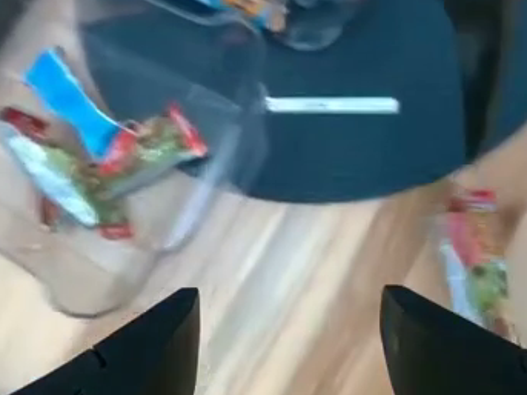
1. How much more must the gripper move forward for its fingers to be level with the thin white stick? I need it in cm. A rough figure will do. Answer in JSON.
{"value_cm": 25}
2. teleop check: sideways distance from claw to the thin white stick? I need it in cm. A rough figure will do. Answer in JSON. Count right as positive.
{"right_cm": 5}
3. Identify whether the end effector should move up or down in the wrist image to point at the thin white stick. Answer in JSON.
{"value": "up"}
